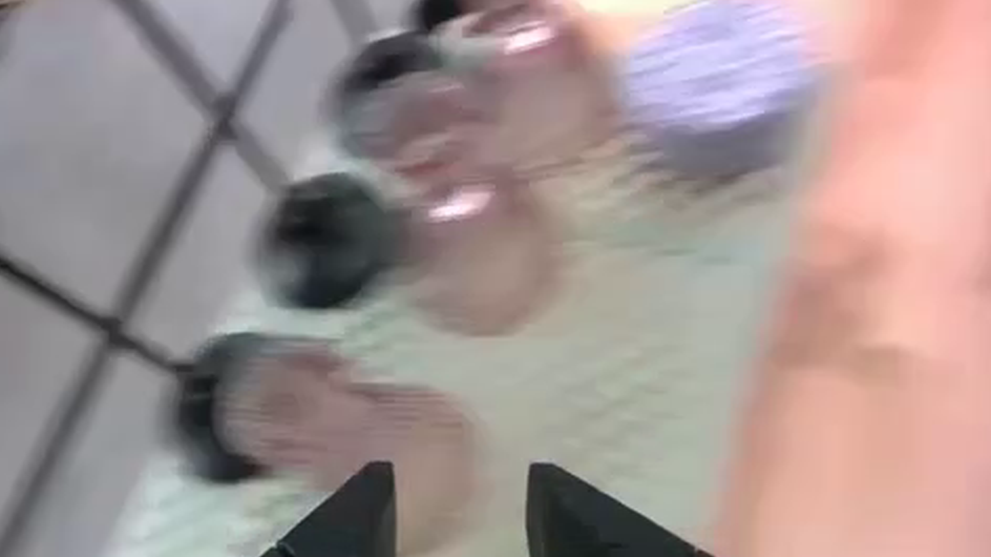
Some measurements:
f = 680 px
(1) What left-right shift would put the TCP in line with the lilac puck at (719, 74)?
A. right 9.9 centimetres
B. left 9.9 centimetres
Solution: A
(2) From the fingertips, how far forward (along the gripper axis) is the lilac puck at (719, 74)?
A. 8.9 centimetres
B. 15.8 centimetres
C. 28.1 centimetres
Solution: B
